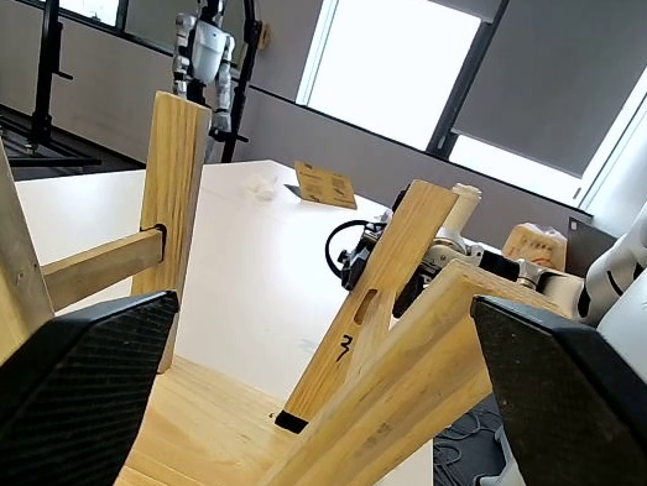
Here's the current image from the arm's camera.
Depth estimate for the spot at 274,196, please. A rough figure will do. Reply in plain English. The spot at 274,196 sits 101 centimeters from the camera.
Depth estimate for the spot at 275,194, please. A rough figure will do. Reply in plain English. The spot at 275,194 sits 103 centimeters from the camera.
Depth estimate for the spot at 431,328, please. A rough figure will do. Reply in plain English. The spot at 431,328 sits 12 centimeters from the camera.
